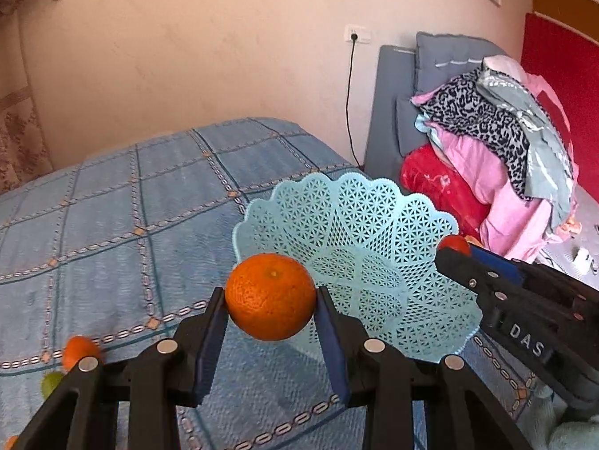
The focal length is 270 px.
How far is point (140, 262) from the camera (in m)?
0.269
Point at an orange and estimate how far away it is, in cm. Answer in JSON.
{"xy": [269, 295], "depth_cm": 10.2}
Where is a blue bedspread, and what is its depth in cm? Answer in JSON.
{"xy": [117, 246], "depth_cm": 28.5}
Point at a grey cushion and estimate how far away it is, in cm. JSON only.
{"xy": [410, 138], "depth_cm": 128.2}
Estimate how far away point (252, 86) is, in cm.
111.6
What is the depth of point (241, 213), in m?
0.322
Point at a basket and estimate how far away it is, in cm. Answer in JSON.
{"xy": [366, 240], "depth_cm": 27.9}
